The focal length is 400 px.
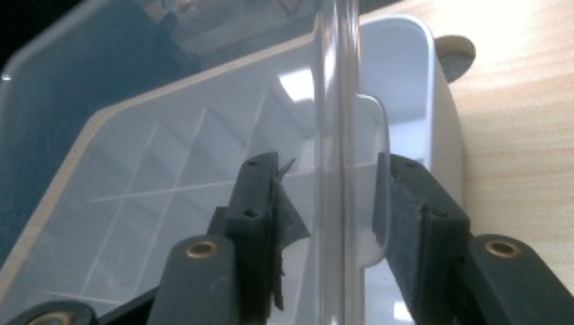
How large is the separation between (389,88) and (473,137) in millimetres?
58

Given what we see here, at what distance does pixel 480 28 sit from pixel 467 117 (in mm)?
73

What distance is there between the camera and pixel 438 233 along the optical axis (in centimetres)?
7.3

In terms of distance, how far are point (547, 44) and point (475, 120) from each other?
2.48 inches

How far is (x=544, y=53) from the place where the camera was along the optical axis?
9.20 inches

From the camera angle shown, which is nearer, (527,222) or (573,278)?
(573,278)

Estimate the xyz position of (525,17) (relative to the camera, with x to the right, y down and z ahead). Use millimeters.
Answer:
(156, -95, 253)

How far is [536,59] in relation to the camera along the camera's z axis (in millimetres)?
235

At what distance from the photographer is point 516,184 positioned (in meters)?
0.21

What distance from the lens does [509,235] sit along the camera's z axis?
0.652 feet

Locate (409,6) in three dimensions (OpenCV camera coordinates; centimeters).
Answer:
(10.1, -12.9, 32.2)

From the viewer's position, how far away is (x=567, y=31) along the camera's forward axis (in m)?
0.23

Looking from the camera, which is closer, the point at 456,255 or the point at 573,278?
the point at 456,255

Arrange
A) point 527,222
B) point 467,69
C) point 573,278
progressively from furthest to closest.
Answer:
1. point 467,69
2. point 527,222
3. point 573,278

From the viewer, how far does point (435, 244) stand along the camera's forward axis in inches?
2.89

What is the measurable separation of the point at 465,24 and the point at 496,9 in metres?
0.02

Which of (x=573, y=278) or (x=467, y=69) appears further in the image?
(x=467, y=69)

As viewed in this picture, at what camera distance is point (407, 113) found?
0.838ft

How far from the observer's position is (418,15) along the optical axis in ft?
1.02

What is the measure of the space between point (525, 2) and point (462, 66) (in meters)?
0.06

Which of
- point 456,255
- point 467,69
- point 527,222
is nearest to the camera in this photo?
point 456,255

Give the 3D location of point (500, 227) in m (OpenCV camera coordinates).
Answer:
(0.111, 0.034, 0.203)

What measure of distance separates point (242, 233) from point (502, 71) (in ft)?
0.77
